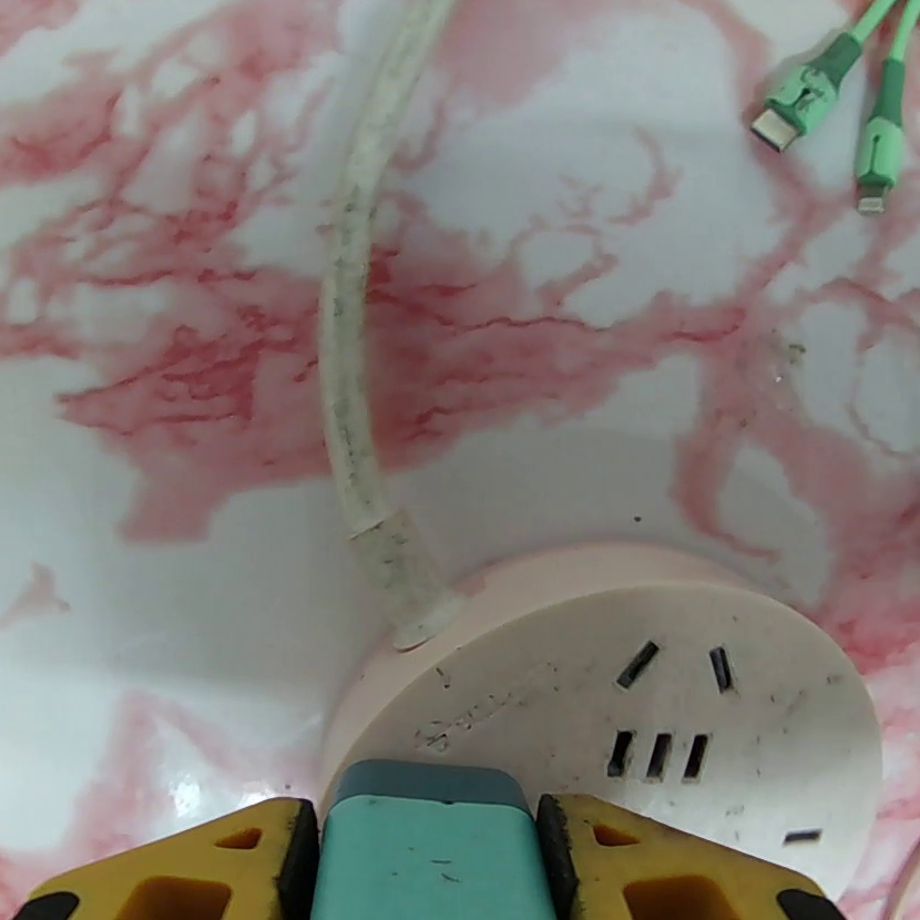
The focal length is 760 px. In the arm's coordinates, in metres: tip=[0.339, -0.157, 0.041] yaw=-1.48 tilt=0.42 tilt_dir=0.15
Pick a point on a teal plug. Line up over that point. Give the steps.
Teal plug: pixel (431, 909)
Spot straight below the gripper: (381, 803)
Offset right in the image ≈ 0.005 m
Offset up in the image ≈ 0.004 m
Image right, in the arm's axes = (cos(yaw), sin(yaw)) = (cos(-1.48), sin(-1.48)) = (0.091, -0.996)
Image up, in the arm's axes = (-sin(yaw), cos(yaw)) = (0.996, 0.091)
Move = offset right × image right + offset up × image up = 0.005 × (0.091, -0.996) + 0.004 × (0.996, 0.091) = (0.004, -0.005) m
Goal = tip + move = (0.339, -0.157) + (0.004, -0.005) = (0.343, -0.162) m
Length of the move = √(0.004² + (-0.005)²) = 0.006 m
Already lined up (within 0.02 m)? 0.006 < 0.02, so yes
